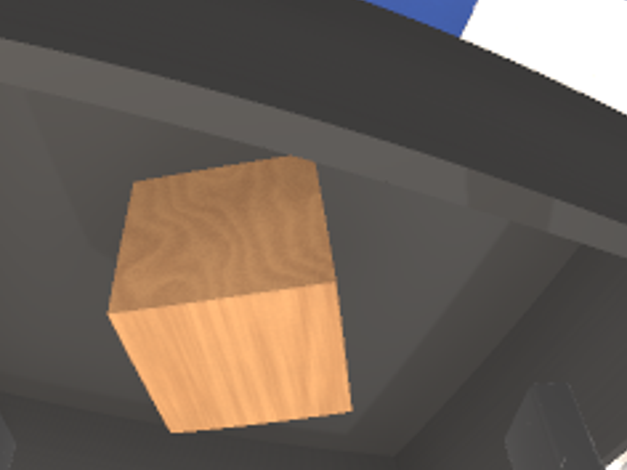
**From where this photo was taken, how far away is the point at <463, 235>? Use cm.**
18.5 cm

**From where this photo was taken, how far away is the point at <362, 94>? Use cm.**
9.4 cm

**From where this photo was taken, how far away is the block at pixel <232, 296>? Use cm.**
12.5 cm

